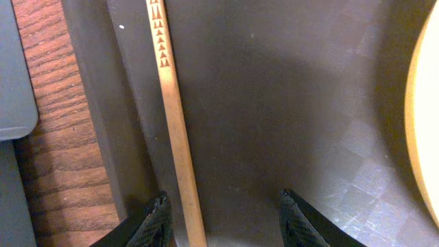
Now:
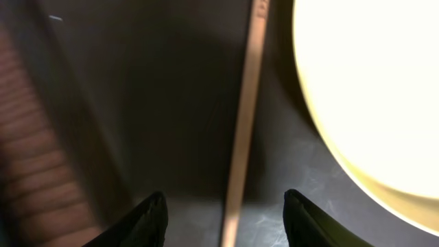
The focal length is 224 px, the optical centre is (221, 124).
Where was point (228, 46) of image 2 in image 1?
[314, 81]
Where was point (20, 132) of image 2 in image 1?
[73, 143]
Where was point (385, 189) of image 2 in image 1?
out of view
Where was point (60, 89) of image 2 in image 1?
[118, 104]
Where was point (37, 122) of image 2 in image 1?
[90, 135]
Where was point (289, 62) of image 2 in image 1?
[389, 110]
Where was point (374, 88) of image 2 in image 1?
out of view
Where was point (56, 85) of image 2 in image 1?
[115, 99]
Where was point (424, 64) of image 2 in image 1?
out of view
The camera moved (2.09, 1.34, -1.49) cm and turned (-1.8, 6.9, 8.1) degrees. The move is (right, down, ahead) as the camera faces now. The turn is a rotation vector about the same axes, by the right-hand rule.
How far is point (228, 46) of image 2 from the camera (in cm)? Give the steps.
Match in image 1: (314, 81)
Lens distortion: small
Without the rotation = (314, 81) rotated by (1.8, -6.9, -8.1) degrees = (277, 65)
Parallax in x = 277 - 228 = 49 px
Pixels from centre = 277 - 221 = 56 px
Depth = (focal length × move right - pixels from centre × move ahead) / parallax = (224 × 2.09 - 56 × (-1.49)) / 49 = (468.16 - (-83.44)) / 49 = 551.6 / 49 = 11.3 cm
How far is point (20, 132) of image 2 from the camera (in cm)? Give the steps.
Match in image 1: (73, 143)
Lens distortion: small
Without the rotation = (73, 143) rotated by (1.8, -6.9, -8.1) degrees = (36, 162)
Parallax in y = 162 - 132 = 30 px
Pixels from centre = 162 - 124 = 38 px
Depth = (focal length × move down - pixels from centre × move ahead) / parallax = (224 × 1.34 - 38 × (-1.49)) / 30 = (300.16 - (-56.62)) / 30 = 356.78 / 30 = 11.9 cm
